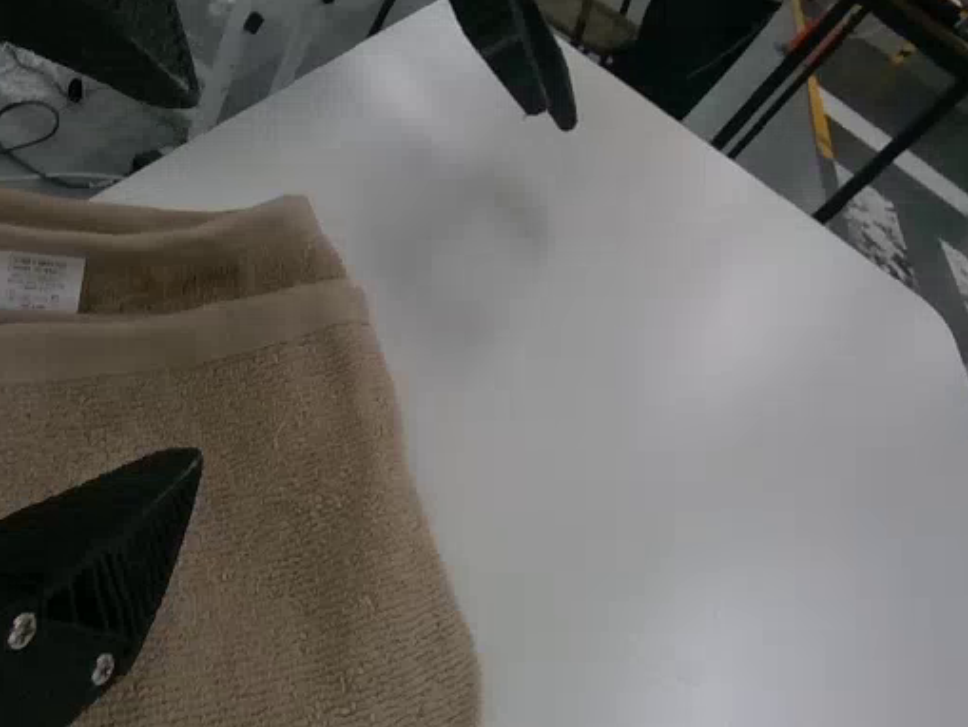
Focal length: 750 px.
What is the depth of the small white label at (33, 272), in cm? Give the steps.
True size ≈ 2.0 cm
Edge pixels: (31, 308), (35, 253)
Apparent size = √((35 - 31)² + (308 - 253)²) = 55 px
Depth = focal length · true size / apparent size = 750 · 2.0 / 55 = 27.3 cm
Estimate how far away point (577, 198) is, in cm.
54.6
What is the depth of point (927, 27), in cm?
149.6
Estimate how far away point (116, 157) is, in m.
1.48
